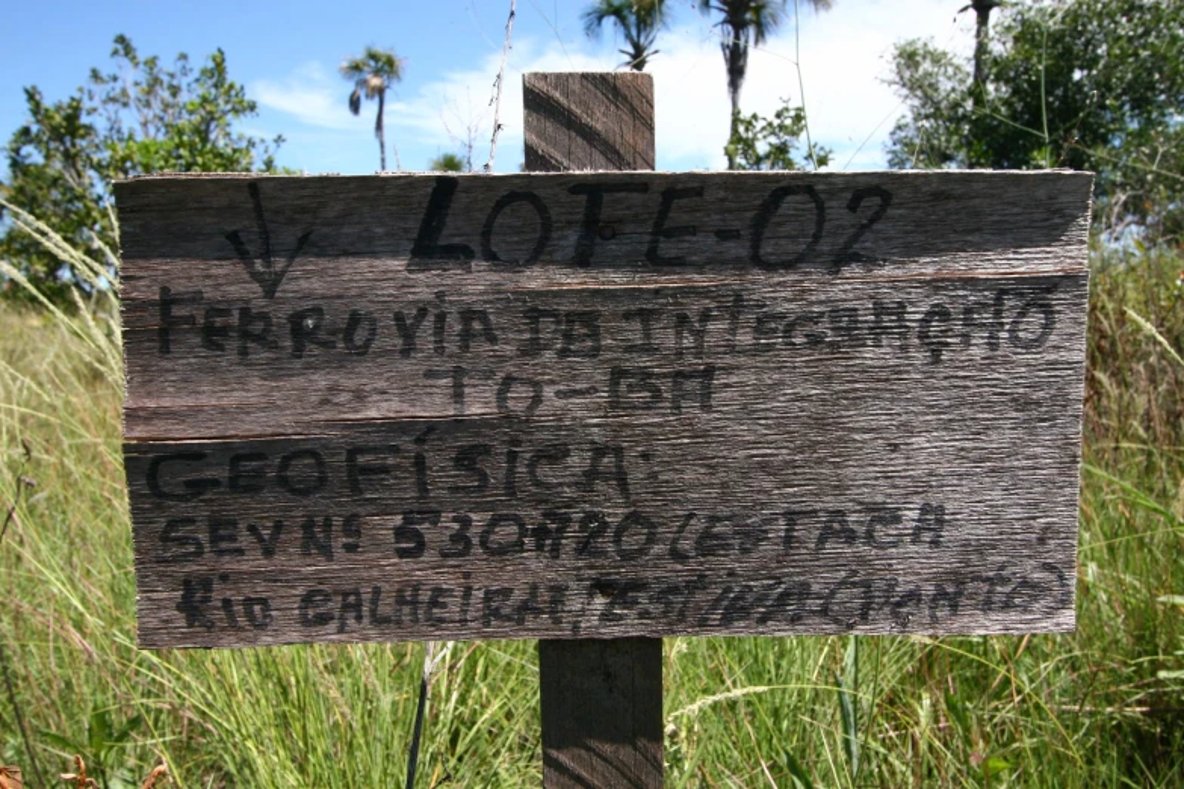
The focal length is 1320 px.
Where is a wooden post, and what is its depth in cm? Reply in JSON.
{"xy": [596, 670], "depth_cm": 87.6}
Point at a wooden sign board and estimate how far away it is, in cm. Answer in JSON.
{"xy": [601, 407], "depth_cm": 79.2}
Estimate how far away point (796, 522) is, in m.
0.810
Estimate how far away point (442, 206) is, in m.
0.779
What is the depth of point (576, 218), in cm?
78.0
